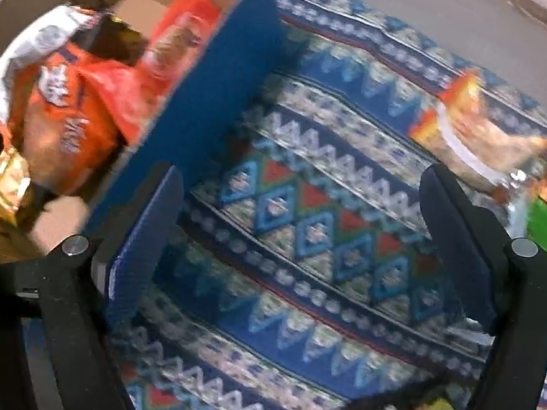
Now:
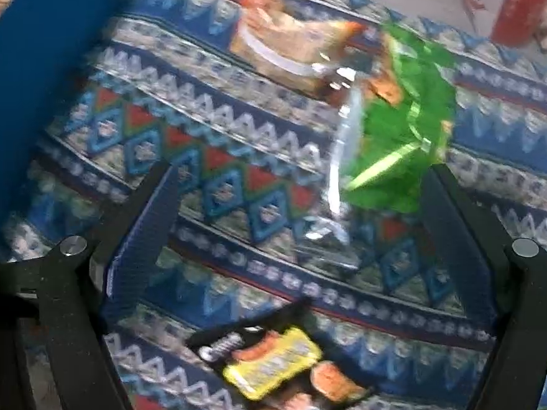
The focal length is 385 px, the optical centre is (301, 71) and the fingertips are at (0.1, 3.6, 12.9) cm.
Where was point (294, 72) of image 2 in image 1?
[488, 179]
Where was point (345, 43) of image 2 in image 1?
[536, 156]
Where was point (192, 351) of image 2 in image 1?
out of view
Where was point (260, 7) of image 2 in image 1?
[476, 116]
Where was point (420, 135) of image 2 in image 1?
out of view
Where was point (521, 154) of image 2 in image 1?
out of view
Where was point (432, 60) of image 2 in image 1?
out of view
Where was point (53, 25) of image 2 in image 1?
[225, 85]
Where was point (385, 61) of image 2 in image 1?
out of view
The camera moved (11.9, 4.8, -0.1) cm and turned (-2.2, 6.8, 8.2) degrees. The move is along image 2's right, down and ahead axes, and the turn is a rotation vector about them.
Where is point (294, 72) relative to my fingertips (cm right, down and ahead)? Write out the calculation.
In image 1: (488, 179)
Lens distortion: too large to triangulate
Depth by eye: about 26.4 cm
Right of the camera = (x - centre x) * depth / focal length = (294 - 301) * 26.4 / 385 = -0.5 cm
Down from the camera = (y - centre y) * depth / focal length = (72 - 71) * 26.4 / 385 = 0.1 cm
Offset = (right, down, depth) - fingertips = (-0.5, 0.1, 26.4) - (0.1, 3.6, 12.9) = (-0.6, -3.5, 13.5) cm
Is that point where the fingertips would close? no
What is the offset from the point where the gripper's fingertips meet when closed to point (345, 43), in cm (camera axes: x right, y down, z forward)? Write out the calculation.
In image 1: (536, 156)
Lens distortion: too large to triangulate
Depth by eye: about 25.8 cm
Right of the camera = (x - centre x) * depth / focal length = (345 - 301) * 25.8 / 385 = 2.9 cm
Down from the camera = (y - centre y) * depth / focal length = (43 - 71) * 25.8 / 385 = -1.9 cm
Offset = (right, down, depth) - fingertips = (2.9, -1.9, 25.8) - (0.1, 3.6, 12.9) = (2.8, -5.5, 12.9) cm
Is that point where the fingertips would close? no
